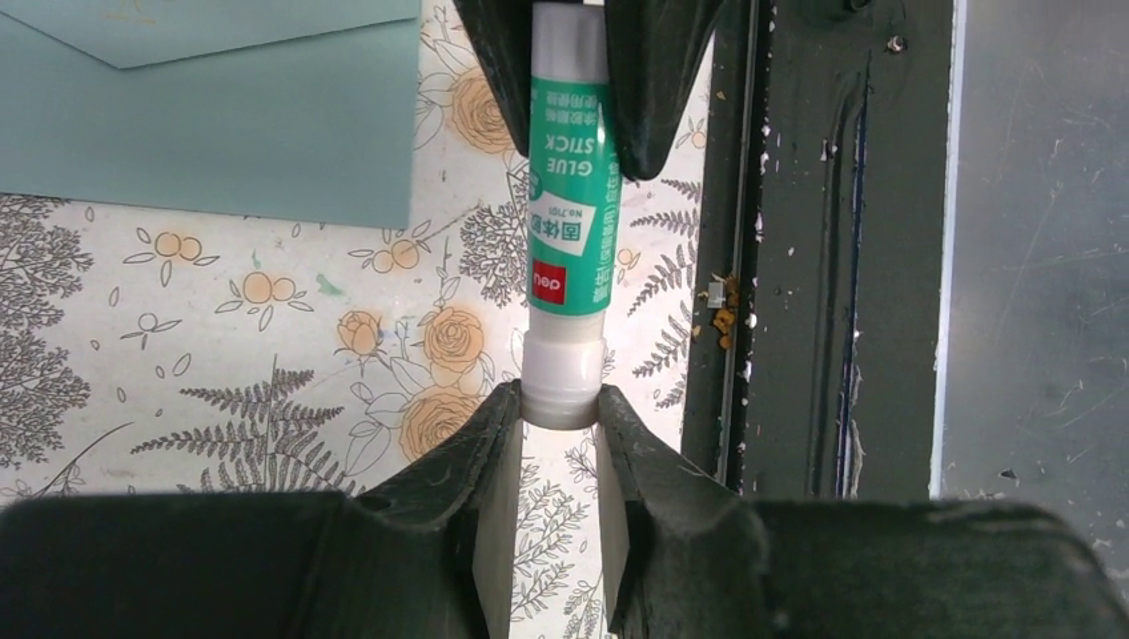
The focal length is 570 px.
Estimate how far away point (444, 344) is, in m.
0.25
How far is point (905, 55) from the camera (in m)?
0.32
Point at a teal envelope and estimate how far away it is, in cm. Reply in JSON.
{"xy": [189, 105], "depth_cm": 22.7}
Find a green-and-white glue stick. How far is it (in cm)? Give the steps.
Location: (574, 165)
Opposite edges: (531, 215), (618, 218)
Apparent span = sqrt((618 - 531)^2 + (218 - 215)^2) = 87 px
Physical span ≈ 1.8 cm
Distance = focal length * physical span / apparent span = 570 * 1.8 / 87 = 11.8 cm
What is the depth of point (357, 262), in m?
0.24
